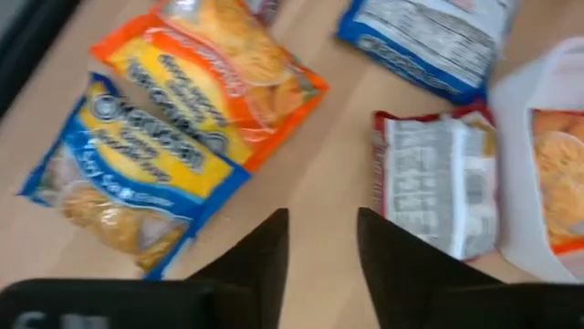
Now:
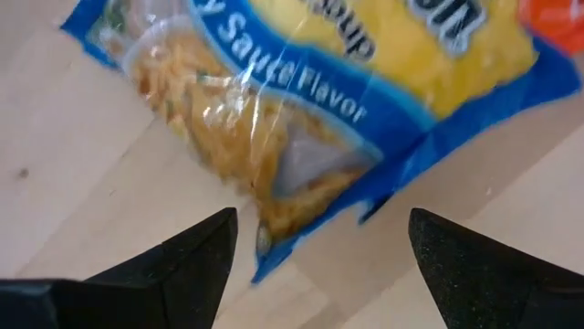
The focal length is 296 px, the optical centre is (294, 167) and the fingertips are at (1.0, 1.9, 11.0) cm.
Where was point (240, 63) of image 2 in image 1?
[113, 194]
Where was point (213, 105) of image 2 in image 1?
[103, 217]
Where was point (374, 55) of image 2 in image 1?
[171, 180]
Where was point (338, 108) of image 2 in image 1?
[162, 205]
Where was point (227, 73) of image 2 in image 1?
[108, 200]
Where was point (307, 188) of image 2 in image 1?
[157, 242]
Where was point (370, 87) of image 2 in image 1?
[174, 193]
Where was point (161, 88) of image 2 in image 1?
[78, 213]
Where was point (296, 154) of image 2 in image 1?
[145, 229]
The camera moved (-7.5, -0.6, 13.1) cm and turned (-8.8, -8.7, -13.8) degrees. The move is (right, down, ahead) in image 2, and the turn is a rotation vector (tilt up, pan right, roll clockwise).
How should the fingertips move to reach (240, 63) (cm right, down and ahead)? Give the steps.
Match in image 1: (113, 194)
Lens distortion: small
Corrected for the turn = (113, 194) rotated by (8.8, 8.7, 13.8) degrees = (173, 113)
Parallax in x = 173 - 240 = -67 px
Pixels from centre = 173 - 294 = -121 px
Depth = (focal length * move right - pixels from centre * move ahead) / parallax = (296 * (-7.5) - (-121) * 13.1) / (-67) = (-2220 - (-1585.1)) / (-67) = -634.9 / (-67) = 9.5 cm
Right of the camera = (x - centre x) * depth / focal length = (240 - 294) * 9.5 / 296 = -1.7 cm
Down from the camera = (y - centre y) * depth / focal length = (63 - 167) * 9.5 / 296 = -3.3 cm
Offset = (right, down, depth) - fingertips = (-1.7, -3.3, 9.5) - (1.0, 1.9, 11.0) = (-2.7, -5.2, -1.5) cm
Between the fingers? no
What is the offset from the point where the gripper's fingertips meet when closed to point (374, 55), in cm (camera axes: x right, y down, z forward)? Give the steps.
Match in image 1: (171, 180)
Lens distortion: small
Corrected for the turn = (171, 180) rotated by (8.8, 8.7, 13.8) degrees = (225, 112)
Parallax in x = 225 - 374 = -149 px
Pixels from centre = 225 - 294 = -69 px
Depth = (focal length * move right - pixels from centre * move ahead) / parallax = (296 * (-7.5) - (-69) * 13.1) / (-149) = (-2220 - (-903.9)) / (-149) = -1316.1 / (-149) = 8.8 cm
Right of the camera = (x - centre x) * depth / focal length = (374 - 294) * 8.8 / 296 = 2.4 cm
Down from the camera = (y - centre y) * depth / focal length = (55 - 167) * 8.8 / 296 = -3.3 cm
Offset = (right, down, depth) - fingertips = (2.4, -3.3, 8.8) - (1.0, 1.9, 11.0) = (1.4, -5.2, -2.2) cm
Between the fingers? no
